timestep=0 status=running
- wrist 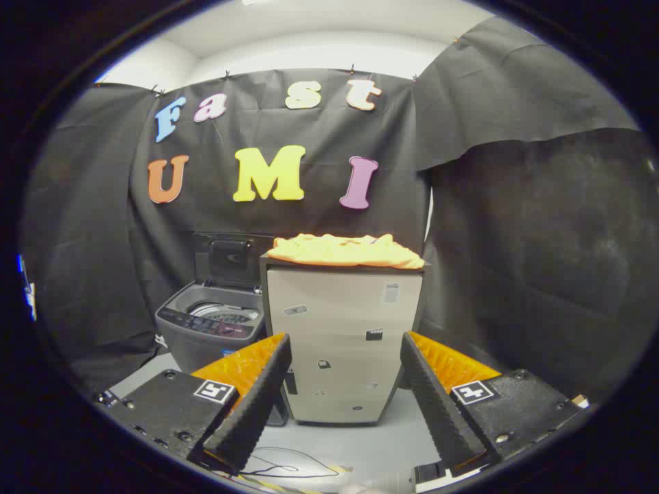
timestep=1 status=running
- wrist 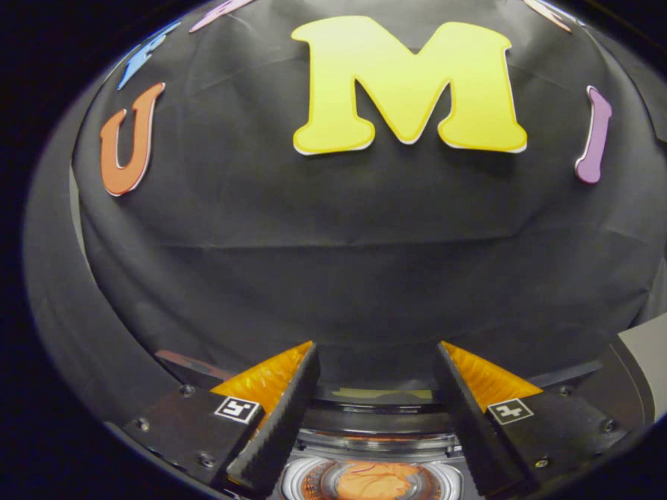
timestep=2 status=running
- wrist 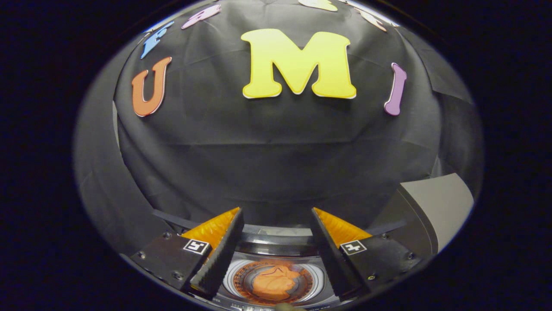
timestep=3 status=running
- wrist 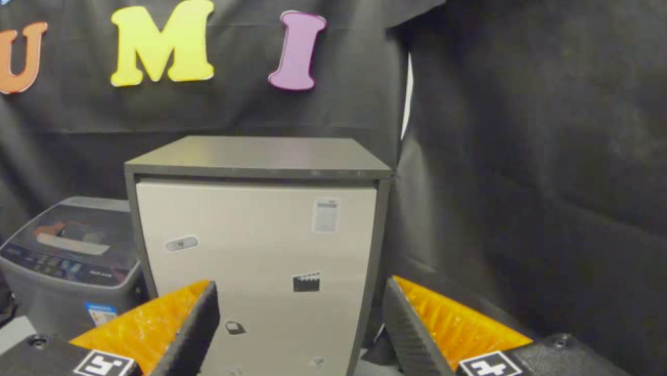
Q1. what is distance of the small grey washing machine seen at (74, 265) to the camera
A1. 52.7 centimetres

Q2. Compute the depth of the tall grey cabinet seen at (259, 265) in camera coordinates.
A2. 51.8 centimetres

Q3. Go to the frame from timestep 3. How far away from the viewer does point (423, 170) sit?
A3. 98.2 centimetres

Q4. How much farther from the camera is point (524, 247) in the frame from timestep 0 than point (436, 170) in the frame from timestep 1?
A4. 16.0 centimetres

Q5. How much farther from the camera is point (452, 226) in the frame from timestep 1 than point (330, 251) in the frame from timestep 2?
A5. 27.3 centimetres

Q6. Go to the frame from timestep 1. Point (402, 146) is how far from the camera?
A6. 29.0 centimetres

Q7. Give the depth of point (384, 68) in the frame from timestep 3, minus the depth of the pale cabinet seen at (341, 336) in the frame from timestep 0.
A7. 42.1 centimetres

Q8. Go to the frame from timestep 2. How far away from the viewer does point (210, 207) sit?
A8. 63.7 centimetres

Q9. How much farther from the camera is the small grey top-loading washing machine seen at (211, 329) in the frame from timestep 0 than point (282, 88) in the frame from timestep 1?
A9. 30.0 centimetres

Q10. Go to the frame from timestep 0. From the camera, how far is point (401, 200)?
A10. 101.6 centimetres

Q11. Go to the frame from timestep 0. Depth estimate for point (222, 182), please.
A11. 100.7 centimetres

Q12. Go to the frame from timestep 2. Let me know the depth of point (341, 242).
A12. 7.7 centimetres

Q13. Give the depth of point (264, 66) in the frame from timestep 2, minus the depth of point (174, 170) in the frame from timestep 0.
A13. -65.7 centimetres

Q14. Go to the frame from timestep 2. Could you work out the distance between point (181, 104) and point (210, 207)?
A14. 59.5 centimetres

